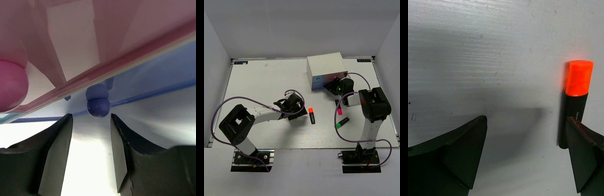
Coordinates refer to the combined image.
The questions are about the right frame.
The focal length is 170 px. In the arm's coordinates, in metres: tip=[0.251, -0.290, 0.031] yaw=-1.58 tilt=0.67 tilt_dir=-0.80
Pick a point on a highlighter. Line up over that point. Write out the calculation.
Highlighter: at (575, 104)
Going straight down, the gripper lands at: (516, 111)
Offset right in the image ≈ 0.059 m
Offset up in the image ≈ 0.002 m
Image right, in the arm's axes = (cos(yaw), sin(yaw)) = (cos(-1.58), sin(-1.58)) = (-0.009, -1.000)
Image up, in the arm's axes = (-sin(yaw), cos(yaw)) = (1.000, -0.009)
Move = offset right · image right + offset up · image up = 0.059 · (-0.009, -1.000) + 0.002 · (1.000, -0.009) = (0.001, -0.059) m
Goal = tip + move = (0.251, -0.290) + (0.001, -0.059) = (0.252, -0.349) m
Length of the move = √(0.001² + (-0.059)²) = 0.059 m
Lined up before moving (within 0.02 m)? 0.059 ≥ 0.02, so no
